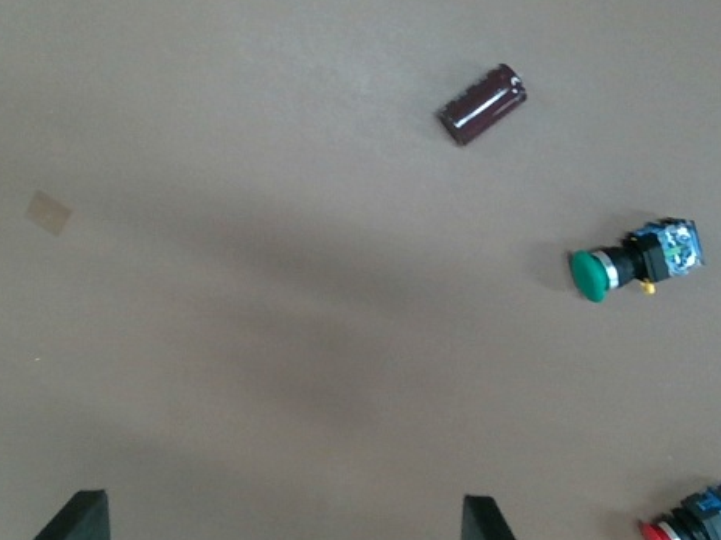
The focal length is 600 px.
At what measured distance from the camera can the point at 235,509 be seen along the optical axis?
48.0 centimetres

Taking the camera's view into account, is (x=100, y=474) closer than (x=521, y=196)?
No

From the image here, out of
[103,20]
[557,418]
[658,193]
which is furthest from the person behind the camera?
[557,418]

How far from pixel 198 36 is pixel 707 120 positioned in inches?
13.96

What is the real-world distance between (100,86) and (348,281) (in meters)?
0.224

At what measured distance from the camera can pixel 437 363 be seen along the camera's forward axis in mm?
458

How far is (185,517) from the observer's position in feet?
1.579

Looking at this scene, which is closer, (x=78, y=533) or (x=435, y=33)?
(x=78, y=533)

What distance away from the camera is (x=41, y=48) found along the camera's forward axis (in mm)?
411

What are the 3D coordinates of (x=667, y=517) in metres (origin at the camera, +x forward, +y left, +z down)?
(0.478, -0.243, 0.197)

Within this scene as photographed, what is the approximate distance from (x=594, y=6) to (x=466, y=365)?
10.35 inches

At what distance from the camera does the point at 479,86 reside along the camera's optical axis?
1.313ft

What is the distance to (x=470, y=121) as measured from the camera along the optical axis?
0.399 m

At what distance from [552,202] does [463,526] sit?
331mm

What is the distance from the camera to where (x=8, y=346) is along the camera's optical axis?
0.452 meters

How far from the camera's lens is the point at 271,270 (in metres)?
0.443

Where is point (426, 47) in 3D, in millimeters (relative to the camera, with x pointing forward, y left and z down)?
(415, -44, -151)
